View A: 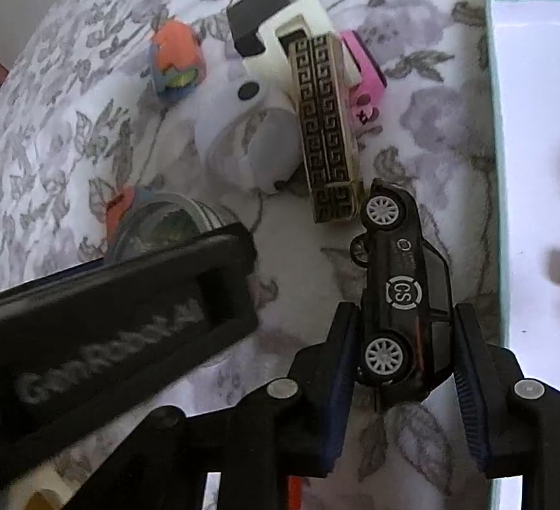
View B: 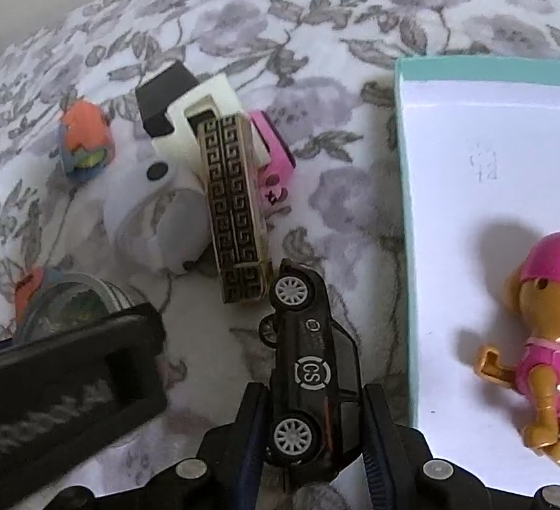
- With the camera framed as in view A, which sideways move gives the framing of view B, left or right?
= right
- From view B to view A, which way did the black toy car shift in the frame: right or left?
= right
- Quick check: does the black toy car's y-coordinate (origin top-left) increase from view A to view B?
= yes
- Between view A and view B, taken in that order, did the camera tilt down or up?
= up
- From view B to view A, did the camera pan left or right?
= left
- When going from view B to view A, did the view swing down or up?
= down
